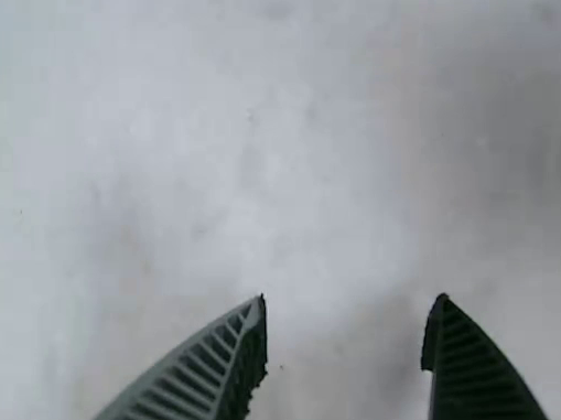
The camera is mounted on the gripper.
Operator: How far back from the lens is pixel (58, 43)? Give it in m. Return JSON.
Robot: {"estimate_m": 0.216}
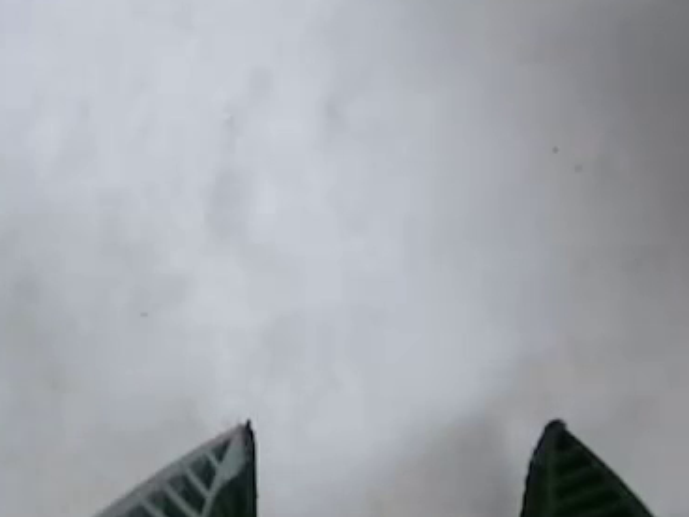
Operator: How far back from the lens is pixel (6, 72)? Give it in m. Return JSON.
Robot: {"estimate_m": 0.193}
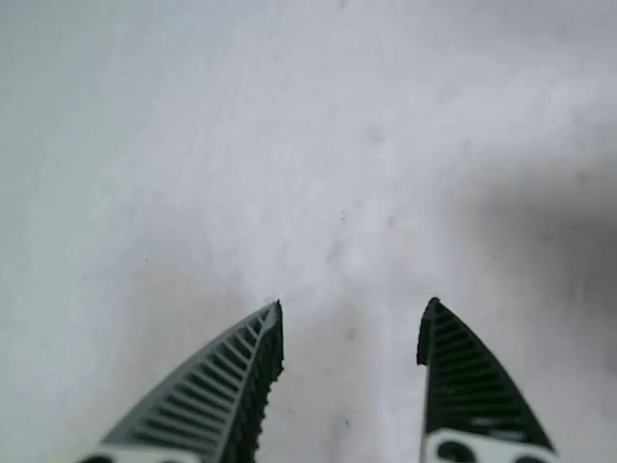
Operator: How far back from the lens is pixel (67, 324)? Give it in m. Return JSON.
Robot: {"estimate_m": 0.217}
